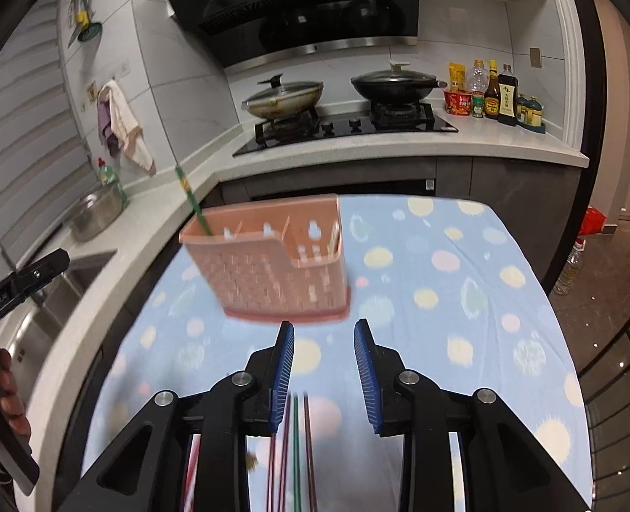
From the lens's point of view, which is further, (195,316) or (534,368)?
(195,316)

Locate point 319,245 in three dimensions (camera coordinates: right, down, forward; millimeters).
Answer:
(6, -13, 320)

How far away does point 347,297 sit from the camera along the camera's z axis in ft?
1.064

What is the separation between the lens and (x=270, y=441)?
0.219 metres

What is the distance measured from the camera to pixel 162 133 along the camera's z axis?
0.685m

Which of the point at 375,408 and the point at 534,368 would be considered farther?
the point at 534,368

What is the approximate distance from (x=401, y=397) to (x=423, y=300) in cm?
27.8

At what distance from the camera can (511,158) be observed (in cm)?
58.0

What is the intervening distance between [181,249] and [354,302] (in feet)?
1.375

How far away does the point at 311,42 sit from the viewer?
0.836m

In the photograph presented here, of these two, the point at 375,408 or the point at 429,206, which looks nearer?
the point at 375,408

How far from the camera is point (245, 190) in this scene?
31.59 inches

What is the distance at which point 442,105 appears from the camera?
97.3 centimetres

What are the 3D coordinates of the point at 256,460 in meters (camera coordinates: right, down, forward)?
(-0.063, 0.209, 0.202)

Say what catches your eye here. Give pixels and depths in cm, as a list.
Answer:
- caddy [275, 268]: 27.4 cm
- green chopstick [192, 200]: 30.9 cm

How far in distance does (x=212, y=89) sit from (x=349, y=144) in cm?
74.1

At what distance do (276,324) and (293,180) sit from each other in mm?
532

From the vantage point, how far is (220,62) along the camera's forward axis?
90.0 centimetres
